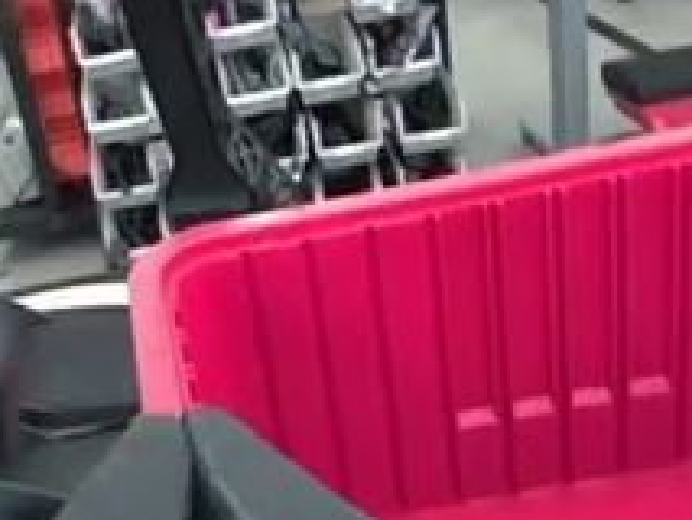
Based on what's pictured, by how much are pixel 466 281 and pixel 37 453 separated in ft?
0.981

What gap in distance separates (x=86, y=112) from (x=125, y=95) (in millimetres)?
94

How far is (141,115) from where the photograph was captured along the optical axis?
2271mm

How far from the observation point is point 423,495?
0.643 m

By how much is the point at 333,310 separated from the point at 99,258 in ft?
6.749

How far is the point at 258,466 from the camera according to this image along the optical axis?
0.089 m

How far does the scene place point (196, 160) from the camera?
0.732 meters

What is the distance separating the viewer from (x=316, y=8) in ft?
7.358

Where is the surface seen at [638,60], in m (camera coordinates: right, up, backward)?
(0.620, 0.445, -2.572)

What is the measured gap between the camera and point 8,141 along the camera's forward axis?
2790 millimetres

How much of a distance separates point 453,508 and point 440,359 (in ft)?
0.330

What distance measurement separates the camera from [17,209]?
2700mm

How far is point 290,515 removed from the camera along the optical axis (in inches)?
3.12

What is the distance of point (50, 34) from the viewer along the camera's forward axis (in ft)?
7.823

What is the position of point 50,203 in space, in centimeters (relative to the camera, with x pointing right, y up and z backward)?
(-76.6, 15.0, -263.9)

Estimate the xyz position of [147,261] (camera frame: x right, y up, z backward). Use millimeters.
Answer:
(-104, -1, -539)
